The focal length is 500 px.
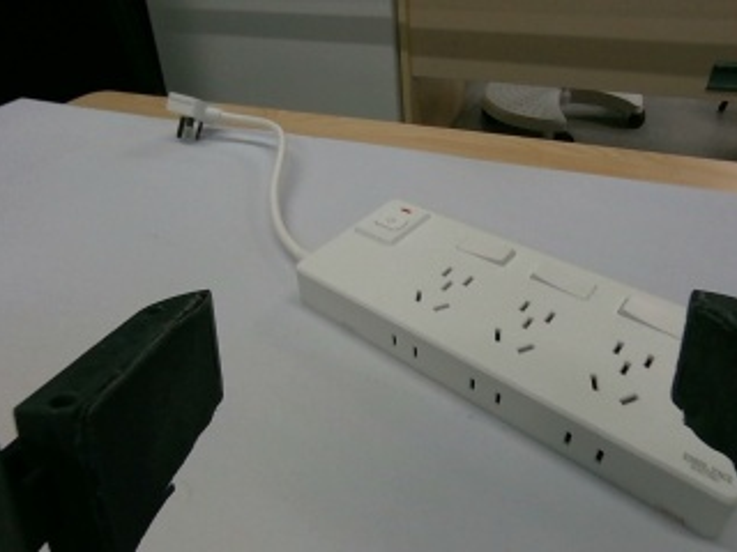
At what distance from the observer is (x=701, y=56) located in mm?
1142

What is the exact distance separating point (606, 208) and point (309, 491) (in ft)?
0.853

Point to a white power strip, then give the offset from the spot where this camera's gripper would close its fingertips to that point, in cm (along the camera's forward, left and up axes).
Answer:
(523, 334), offset (10.1, -5.2, -1.7)

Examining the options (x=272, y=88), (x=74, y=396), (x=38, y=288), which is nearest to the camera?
(x=74, y=396)

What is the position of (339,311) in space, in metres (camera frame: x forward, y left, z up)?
(0.258, 0.014, -0.018)

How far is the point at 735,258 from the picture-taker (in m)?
0.275

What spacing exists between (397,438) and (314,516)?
4.4 cm

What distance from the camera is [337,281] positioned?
0.255 m

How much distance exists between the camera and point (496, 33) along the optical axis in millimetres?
1319

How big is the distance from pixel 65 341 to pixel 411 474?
19.9 centimetres

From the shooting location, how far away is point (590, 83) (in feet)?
4.239

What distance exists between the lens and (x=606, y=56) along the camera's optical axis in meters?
1.235

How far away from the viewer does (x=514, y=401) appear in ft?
0.646

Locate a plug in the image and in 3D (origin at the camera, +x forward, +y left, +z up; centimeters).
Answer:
[190,118], at (46.2, 16.1, 14.3)

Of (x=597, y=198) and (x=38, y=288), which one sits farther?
(x=597, y=198)

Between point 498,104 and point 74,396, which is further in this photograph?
point 498,104

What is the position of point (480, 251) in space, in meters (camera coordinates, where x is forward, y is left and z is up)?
(0.260, -0.059, 0.013)

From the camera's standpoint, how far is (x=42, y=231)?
14.48 inches

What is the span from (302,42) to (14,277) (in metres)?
1.404
